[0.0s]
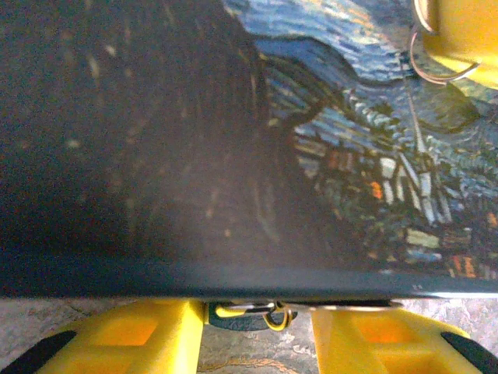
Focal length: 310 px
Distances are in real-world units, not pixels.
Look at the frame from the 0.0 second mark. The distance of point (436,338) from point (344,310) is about 1.9 cm.
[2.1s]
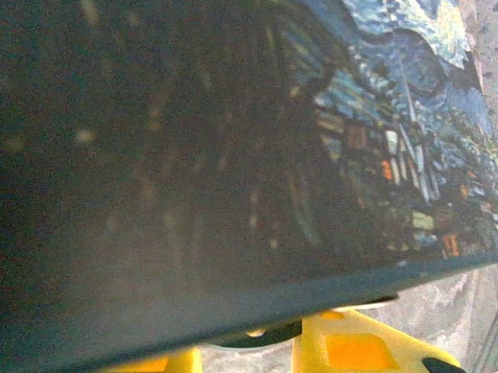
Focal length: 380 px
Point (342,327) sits 7.4 cm from the camera.
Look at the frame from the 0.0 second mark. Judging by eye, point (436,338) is 6.0 cm from the camera.
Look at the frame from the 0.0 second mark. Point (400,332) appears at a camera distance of 6.8 cm.
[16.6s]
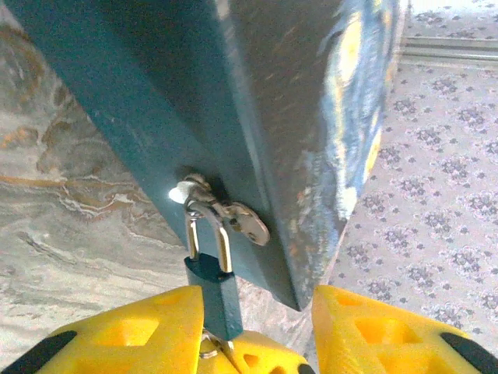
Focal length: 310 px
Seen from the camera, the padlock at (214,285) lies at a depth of 9.8 cm.
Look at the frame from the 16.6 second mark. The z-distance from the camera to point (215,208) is 9.8 cm.
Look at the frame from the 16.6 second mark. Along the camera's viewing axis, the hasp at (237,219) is 9.9 cm out.
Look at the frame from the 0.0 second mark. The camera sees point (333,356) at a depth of 7.0 cm.
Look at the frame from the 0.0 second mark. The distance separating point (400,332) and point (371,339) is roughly 0.6 cm.
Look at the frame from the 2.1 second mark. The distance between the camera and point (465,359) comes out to 41.7 cm.
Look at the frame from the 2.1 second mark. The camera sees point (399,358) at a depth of 6.4 cm.
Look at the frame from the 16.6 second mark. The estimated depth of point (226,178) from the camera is 8.7 cm.
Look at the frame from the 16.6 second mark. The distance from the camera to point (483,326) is 53.1 cm.
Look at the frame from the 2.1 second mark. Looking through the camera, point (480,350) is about 45.6 cm away.
